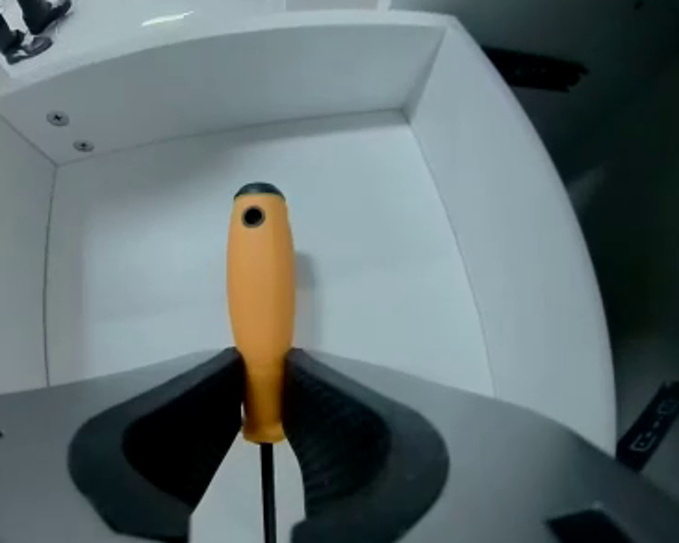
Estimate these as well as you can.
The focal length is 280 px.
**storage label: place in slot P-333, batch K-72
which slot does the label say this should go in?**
it should go in slot P-333.

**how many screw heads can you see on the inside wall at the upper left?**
there are two screw heads there.

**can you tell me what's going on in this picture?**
a gripper with black fingers is holding an orange-handled screwdriver over an empty white drawer.

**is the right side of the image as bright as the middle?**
no, the right side is much darker than the middle.

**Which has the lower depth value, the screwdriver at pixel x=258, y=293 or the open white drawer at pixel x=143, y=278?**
the screwdriver

